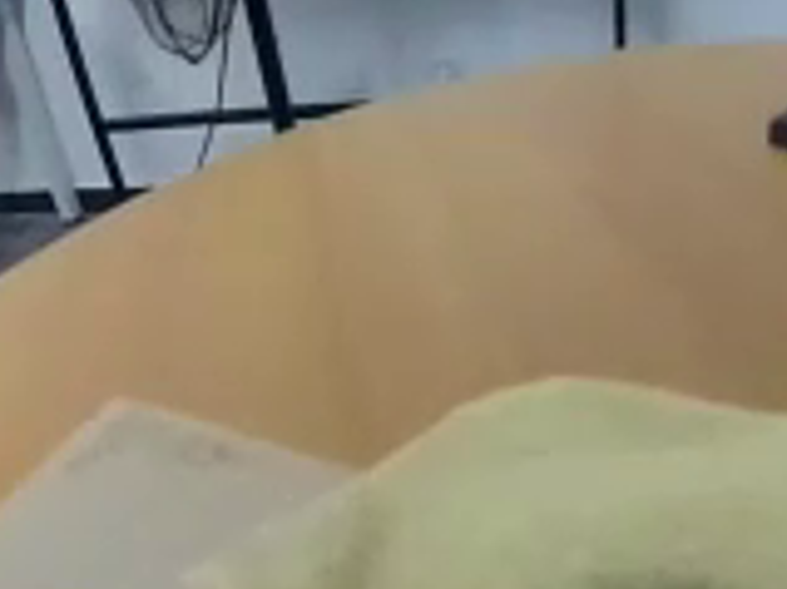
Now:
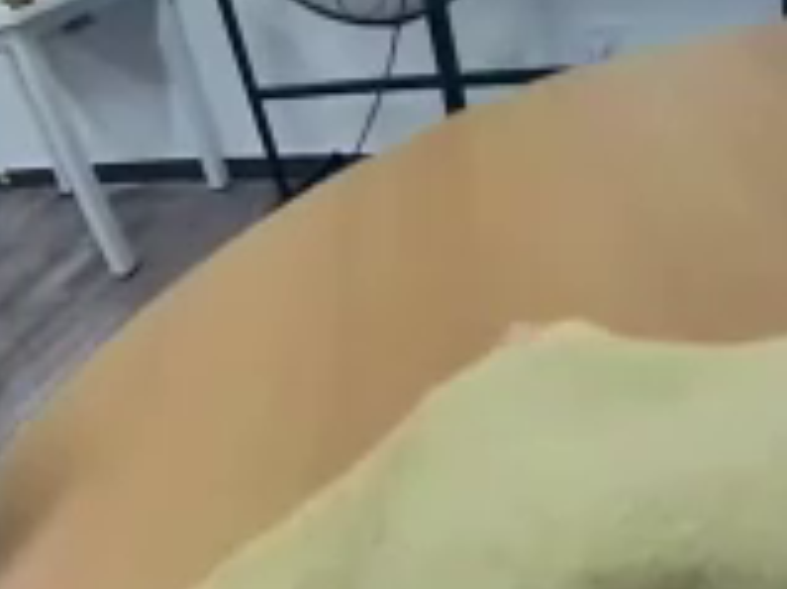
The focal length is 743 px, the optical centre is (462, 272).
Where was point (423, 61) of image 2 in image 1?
[254, 94]
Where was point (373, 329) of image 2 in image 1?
[60, 391]
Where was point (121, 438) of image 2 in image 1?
out of view
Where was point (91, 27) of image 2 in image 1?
out of view
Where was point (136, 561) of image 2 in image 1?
out of view
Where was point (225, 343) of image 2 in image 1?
out of view
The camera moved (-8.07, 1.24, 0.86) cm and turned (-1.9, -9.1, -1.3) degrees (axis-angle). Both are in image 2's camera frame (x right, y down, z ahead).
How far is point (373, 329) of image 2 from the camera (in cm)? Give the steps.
Same point in image 1: (60, 391)
Lens distortion: too large to triangulate
Estimated depth ≈ 28.8 cm
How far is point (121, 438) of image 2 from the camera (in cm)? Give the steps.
Same point in image 1: out of view, so can't triangulate
Estimated depth ≈ 26.3 cm
